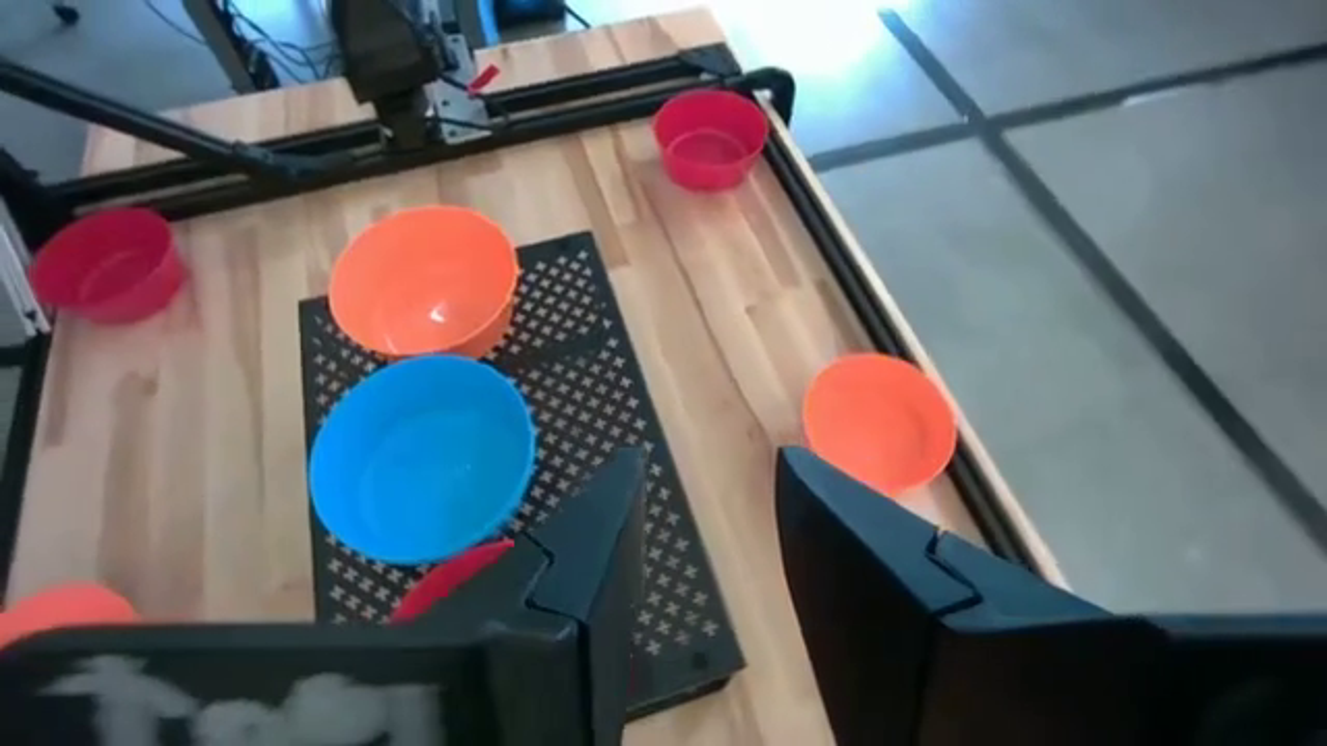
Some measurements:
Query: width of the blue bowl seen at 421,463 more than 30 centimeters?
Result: no
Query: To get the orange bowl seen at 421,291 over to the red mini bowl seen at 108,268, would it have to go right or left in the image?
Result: left
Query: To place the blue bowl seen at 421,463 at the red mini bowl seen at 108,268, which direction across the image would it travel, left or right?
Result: left
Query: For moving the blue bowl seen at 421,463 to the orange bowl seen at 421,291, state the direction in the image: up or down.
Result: up
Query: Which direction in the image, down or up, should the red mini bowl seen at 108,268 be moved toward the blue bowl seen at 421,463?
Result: down
